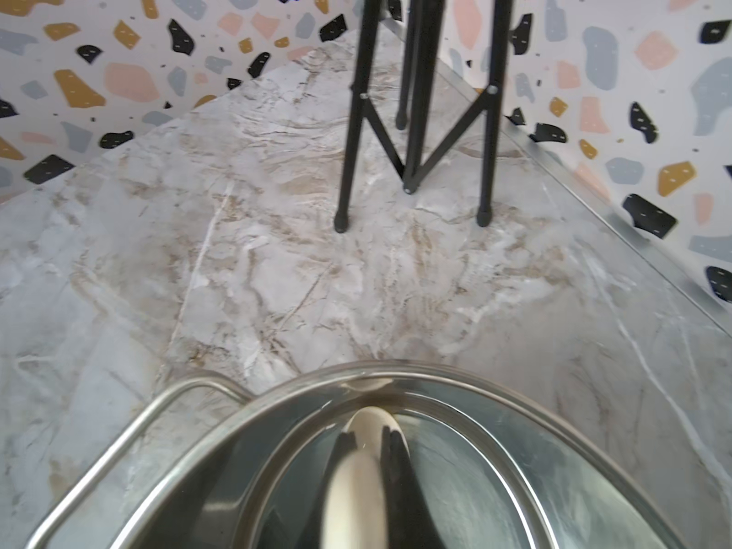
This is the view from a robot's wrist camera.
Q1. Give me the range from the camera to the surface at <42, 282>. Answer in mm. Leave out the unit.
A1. 364

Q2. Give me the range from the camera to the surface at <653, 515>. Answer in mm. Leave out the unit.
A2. 120

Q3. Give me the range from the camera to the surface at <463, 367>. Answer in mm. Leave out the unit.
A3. 304

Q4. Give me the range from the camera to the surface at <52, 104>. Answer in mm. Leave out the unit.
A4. 414

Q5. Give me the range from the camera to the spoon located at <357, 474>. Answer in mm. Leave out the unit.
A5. 72

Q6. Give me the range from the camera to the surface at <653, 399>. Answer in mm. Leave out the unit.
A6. 285

